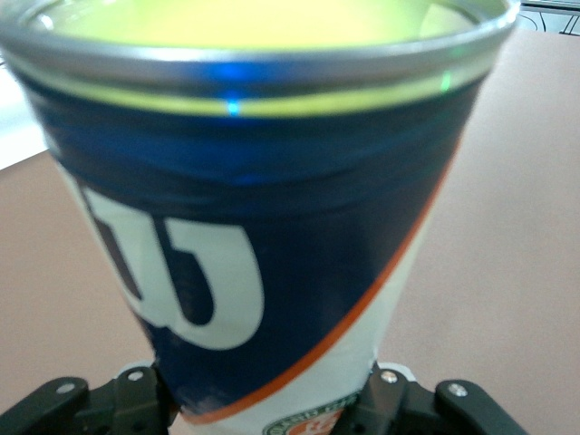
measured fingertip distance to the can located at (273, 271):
4.5 inches.
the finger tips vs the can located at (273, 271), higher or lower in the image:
Lower.
